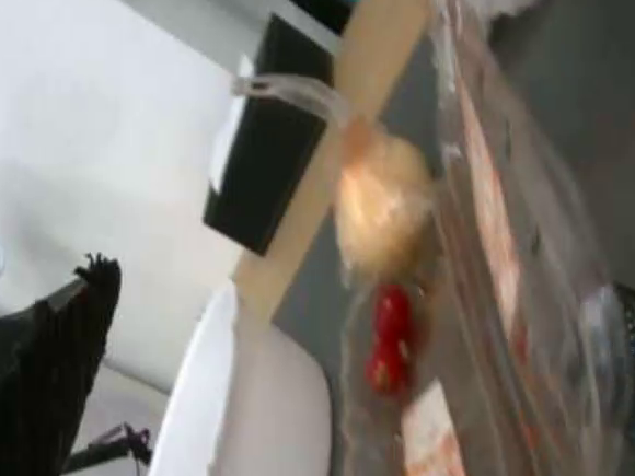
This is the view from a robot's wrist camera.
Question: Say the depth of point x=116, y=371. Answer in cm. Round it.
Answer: 107 cm

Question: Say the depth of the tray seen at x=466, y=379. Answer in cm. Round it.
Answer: 27 cm

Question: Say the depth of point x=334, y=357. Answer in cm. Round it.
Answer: 43 cm

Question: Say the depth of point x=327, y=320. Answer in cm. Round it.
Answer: 47 cm

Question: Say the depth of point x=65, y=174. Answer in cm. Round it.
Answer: 87 cm

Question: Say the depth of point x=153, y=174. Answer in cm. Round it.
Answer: 87 cm

